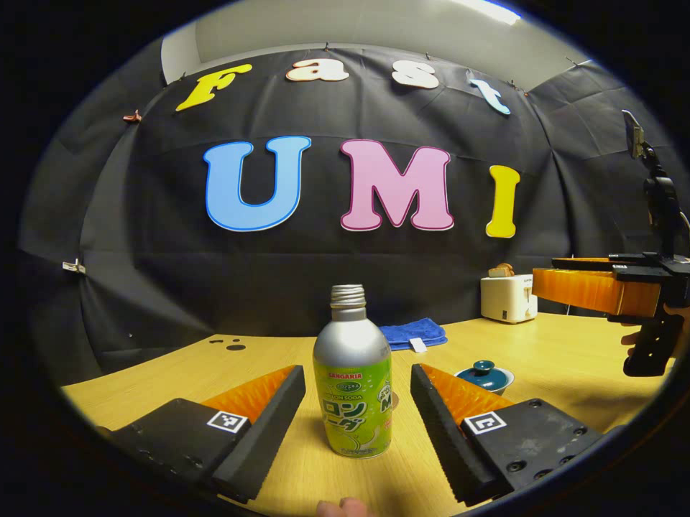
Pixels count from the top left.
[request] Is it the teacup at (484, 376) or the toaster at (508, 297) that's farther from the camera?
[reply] The toaster
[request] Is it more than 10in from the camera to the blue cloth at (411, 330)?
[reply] Yes
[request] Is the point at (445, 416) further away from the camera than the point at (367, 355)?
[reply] No
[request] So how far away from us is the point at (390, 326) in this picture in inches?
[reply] 25.3in
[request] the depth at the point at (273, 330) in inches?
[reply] 24.3in
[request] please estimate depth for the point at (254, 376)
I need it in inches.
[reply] 13.5in
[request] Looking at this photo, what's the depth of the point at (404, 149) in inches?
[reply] 24.2in
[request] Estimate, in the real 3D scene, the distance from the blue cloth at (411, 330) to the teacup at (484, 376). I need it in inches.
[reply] 15.7in
